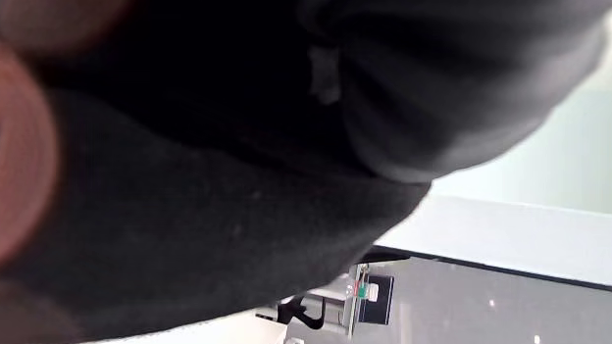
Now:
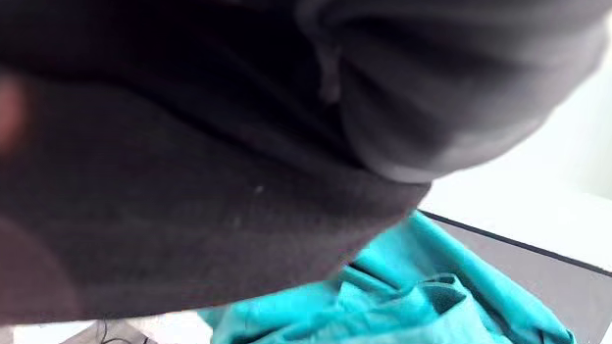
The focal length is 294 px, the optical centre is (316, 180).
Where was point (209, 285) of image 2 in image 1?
on the gripper
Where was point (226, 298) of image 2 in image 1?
on the gripper
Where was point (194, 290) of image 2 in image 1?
on the gripper
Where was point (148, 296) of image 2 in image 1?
on the gripper
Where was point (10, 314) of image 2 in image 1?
on the gripper
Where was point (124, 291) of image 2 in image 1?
on the gripper
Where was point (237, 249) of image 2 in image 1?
on the gripper
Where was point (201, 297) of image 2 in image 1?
on the gripper
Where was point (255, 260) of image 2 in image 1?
on the gripper
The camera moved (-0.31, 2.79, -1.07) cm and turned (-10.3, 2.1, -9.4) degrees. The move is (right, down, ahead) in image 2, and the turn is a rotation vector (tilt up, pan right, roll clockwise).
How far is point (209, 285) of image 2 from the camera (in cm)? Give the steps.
Match in image 1: it moves with the camera, so can't triangulate
Depth by eye ≈ 6.9 cm
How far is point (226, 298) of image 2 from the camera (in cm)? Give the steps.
Match in image 1: it moves with the camera, so can't triangulate
Depth by eye ≈ 7.5 cm
